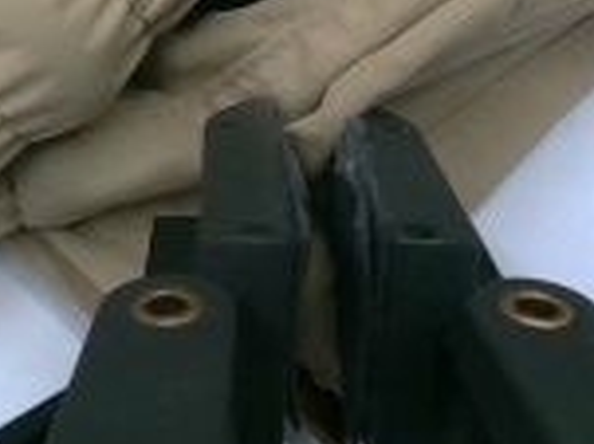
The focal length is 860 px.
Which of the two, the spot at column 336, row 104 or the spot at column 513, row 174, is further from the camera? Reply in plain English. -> Of the spot at column 336, row 104 and the spot at column 513, row 174, the camera is farther from the spot at column 513, row 174.
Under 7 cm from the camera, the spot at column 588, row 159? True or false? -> false
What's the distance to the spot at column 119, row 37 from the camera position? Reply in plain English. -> The image puts the spot at column 119, row 37 at a depth of 9.6 cm.
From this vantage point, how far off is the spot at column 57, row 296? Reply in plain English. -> The estimated depth of the spot at column 57, row 296 from the camera is 10.6 cm.
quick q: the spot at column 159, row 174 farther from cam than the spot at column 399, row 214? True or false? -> true
